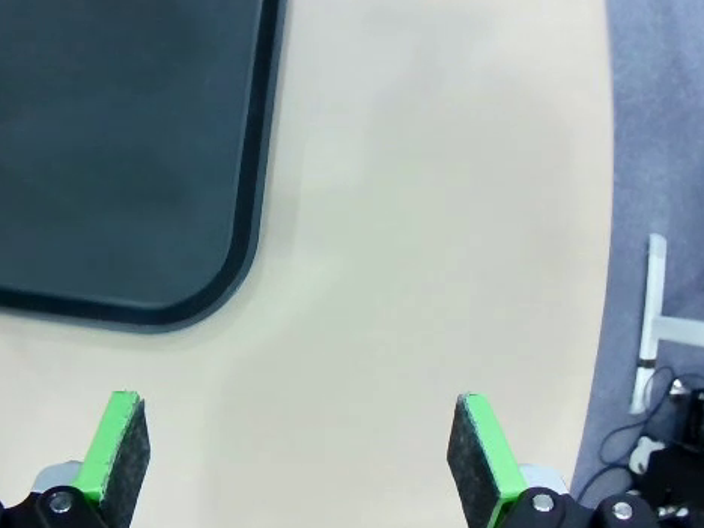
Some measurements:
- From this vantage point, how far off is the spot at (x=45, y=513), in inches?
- 3.3 inches
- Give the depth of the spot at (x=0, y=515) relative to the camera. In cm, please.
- 8.0 centimetres
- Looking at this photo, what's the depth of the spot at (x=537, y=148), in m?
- 0.342 metres
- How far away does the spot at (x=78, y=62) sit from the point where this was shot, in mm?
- 275 millimetres
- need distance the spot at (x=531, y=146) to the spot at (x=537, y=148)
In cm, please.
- 0.5 centimetres
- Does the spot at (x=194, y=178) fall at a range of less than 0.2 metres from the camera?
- no
